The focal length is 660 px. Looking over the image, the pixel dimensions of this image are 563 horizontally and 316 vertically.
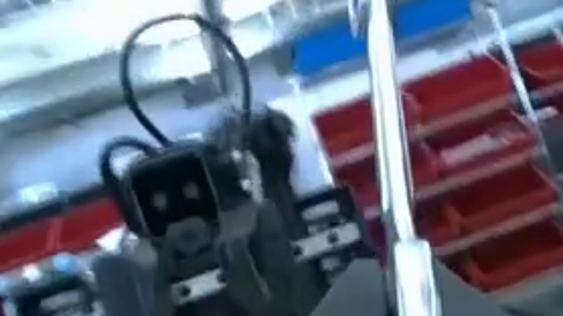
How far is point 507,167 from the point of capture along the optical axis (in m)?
3.43

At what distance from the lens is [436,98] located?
138.58 inches

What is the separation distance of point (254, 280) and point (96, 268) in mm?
77

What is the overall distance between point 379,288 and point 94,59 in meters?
4.68

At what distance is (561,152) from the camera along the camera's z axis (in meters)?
3.50

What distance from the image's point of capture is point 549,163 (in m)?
3.43

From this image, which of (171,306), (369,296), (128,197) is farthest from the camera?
(128,197)

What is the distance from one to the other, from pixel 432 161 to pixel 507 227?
0.54 metres

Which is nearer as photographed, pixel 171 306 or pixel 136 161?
pixel 171 306

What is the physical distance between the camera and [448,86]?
3532 millimetres

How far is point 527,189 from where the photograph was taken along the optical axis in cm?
343.4

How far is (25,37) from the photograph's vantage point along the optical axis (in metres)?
4.47

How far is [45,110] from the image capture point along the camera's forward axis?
452.0 cm

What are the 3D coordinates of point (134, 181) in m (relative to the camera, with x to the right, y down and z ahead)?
(-0.079, 0.013, 0.365)

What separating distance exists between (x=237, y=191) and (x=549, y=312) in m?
3.63

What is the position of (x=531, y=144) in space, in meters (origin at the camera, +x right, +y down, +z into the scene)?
(1.360, -0.072, 3.454)

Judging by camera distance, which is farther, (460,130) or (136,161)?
(460,130)
